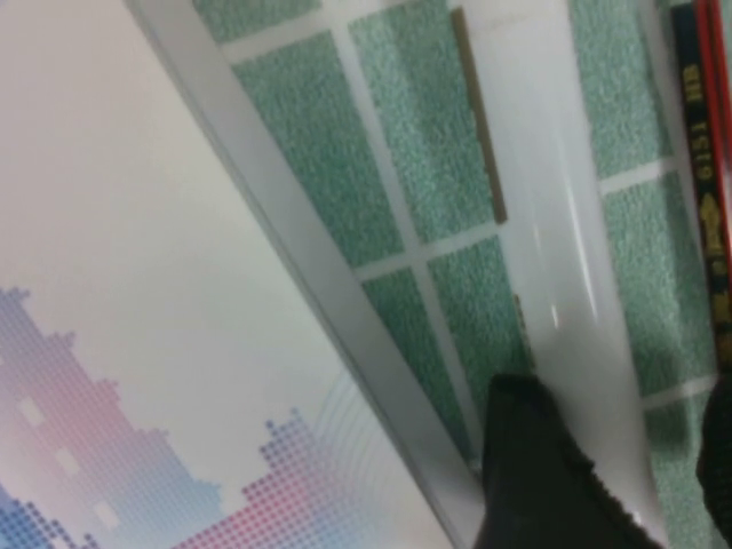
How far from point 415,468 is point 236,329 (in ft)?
0.122

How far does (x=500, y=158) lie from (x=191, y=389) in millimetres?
56

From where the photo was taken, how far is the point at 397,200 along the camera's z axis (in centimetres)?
10.6

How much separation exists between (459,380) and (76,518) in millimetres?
60

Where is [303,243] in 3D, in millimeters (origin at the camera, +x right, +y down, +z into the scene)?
(-8, -6, 102)

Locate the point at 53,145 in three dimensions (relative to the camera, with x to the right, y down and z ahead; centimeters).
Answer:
(-3.8, -1.7, 8.7)

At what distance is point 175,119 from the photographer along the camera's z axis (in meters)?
0.087

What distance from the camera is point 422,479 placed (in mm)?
107

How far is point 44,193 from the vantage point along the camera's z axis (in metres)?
0.088

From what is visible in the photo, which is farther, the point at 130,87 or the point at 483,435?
the point at 483,435

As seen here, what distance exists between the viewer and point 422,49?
0.333 ft

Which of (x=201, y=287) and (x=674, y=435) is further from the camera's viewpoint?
(x=674, y=435)

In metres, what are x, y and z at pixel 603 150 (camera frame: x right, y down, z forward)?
(0.037, -0.020, 0.105)

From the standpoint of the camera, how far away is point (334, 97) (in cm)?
10.3

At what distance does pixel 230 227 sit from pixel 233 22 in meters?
0.032

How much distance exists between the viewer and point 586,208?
0.104 m

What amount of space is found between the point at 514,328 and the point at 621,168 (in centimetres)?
2.9

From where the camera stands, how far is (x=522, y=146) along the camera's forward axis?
0.103 m

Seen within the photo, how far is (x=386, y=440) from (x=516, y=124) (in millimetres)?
50

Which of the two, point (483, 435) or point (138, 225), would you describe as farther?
point (483, 435)

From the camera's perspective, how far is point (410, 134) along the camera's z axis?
0.341 feet
